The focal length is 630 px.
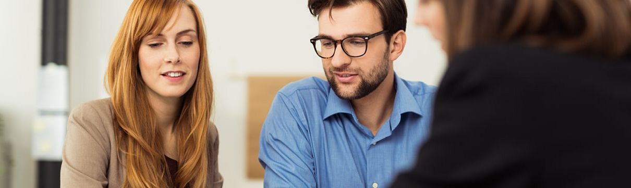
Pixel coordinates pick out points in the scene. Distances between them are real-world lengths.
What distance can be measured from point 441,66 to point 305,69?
33.0 inches

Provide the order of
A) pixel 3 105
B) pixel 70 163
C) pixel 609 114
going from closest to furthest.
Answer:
pixel 609 114, pixel 70 163, pixel 3 105

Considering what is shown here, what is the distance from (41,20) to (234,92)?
116cm

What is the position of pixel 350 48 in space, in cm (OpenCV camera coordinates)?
(11, -15, 198)

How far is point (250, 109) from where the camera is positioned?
3.71 metres

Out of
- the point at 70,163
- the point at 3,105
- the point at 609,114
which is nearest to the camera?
the point at 609,114

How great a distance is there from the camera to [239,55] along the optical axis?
12.2 feet

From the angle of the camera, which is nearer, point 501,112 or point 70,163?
point 501,112

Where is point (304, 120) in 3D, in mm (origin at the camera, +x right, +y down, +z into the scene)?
(-35, 84, 1976)

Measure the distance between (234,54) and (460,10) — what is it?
9.65 feet

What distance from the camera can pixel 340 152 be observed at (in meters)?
1.97

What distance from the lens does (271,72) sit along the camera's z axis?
147 inches

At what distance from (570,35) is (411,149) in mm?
1244

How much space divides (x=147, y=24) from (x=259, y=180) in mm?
2096

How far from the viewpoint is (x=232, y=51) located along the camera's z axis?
12.2ft

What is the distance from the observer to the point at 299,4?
3742 millimetres

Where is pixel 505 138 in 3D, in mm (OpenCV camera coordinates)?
(214, 50, 708)

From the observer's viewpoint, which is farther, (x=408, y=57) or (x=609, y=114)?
(x=408, y=57)

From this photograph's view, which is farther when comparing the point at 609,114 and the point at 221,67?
the point at 221,67

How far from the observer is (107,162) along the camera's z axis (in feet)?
6.01

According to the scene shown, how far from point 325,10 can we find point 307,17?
1724 mm

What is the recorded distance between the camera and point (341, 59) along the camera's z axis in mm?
1958

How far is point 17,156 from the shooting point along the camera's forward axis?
3562mm
